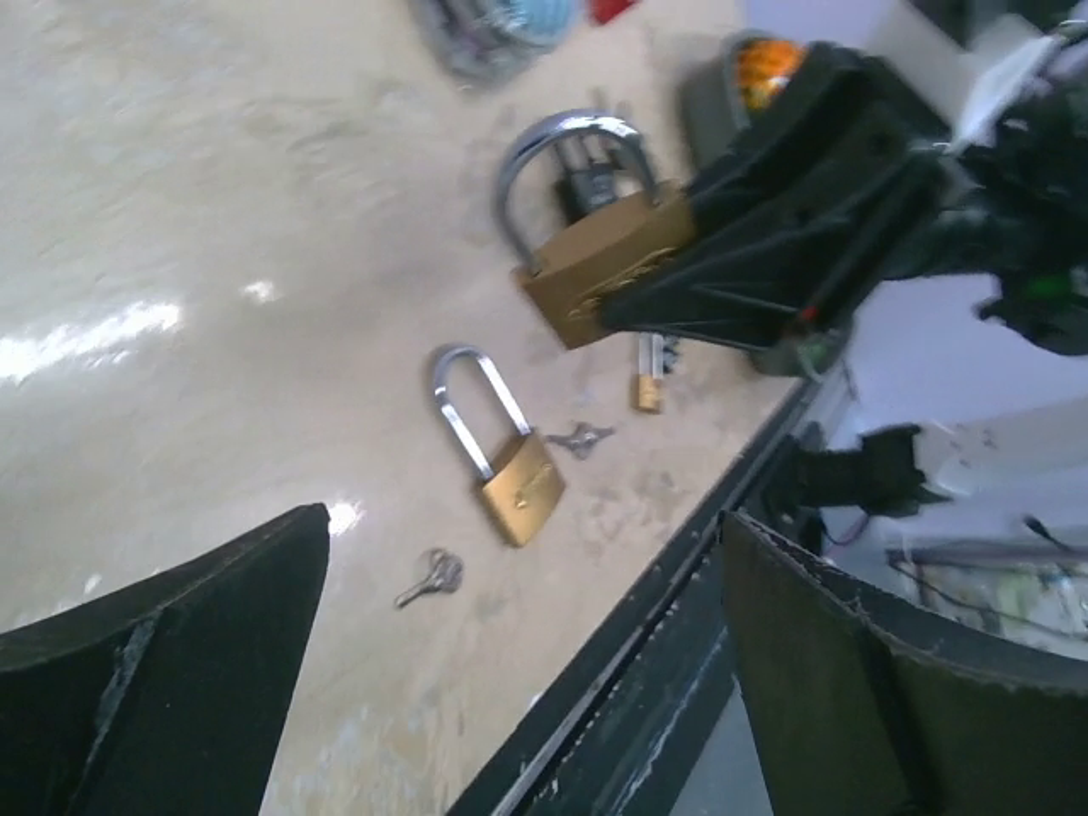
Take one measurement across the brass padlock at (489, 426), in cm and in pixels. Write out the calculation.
Actual size ≈ 11.4 cm
Opposite edges: (447, 347), (541, 525)
Size in pixels = √((541 - 447)² + (525 - 347)²) = 201 px
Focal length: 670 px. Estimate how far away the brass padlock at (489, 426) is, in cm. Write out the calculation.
Distance from the camera = focal length × actual size / size in pixels = 670 × 11.4 / 201 = 38.0 cm
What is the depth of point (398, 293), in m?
0.340
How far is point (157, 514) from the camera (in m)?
0.240
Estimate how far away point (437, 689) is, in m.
0.331
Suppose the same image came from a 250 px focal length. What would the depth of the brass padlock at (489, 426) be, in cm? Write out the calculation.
Distance from the camera = focal length × actual size / size in pixels = 250 × 11.4 / 201 = 14.2 cm
